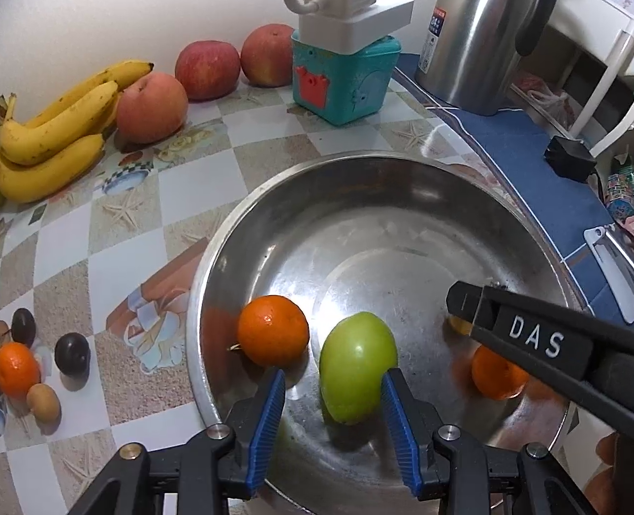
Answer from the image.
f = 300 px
Pixel (x=275, y=511) sits 11.4 cm from the camera.
The photo places the teal box at (x=342, y=82) at a depth of 22.5 cm.
The actual distance between the steel bowl at (x=424, y=185) and the black adapter at (x=571, y=158) is close to 24.6 cm.
In this image, the depth of the black adapter at (x=571, y=158) is roughly 25.6 cm.
Depth-wise, of the green apple at (x=357, y=366) and pixel (x=491, y=221), the nearer is the green apple at (x=357, y=366).
